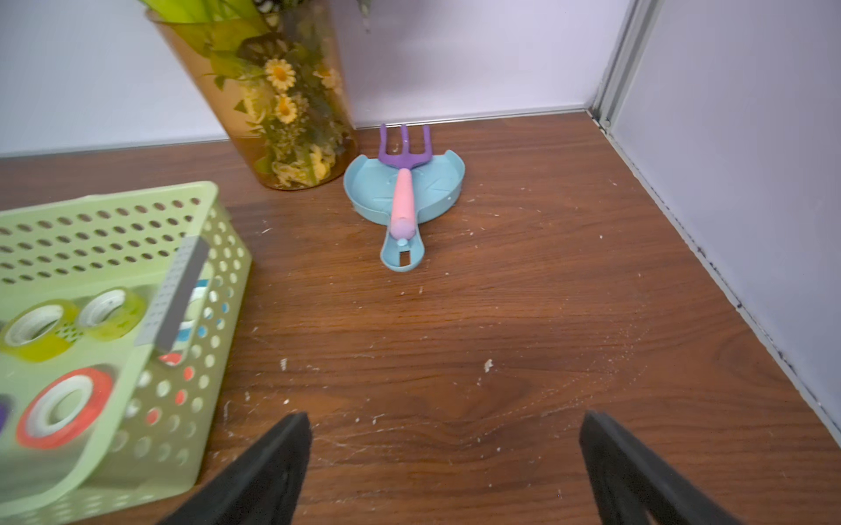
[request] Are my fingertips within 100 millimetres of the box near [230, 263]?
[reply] no
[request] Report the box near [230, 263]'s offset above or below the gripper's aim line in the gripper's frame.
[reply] down 26 millimetres
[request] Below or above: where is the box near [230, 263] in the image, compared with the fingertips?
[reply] above
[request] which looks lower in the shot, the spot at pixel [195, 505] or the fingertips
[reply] the spot at pixel [195, 505]
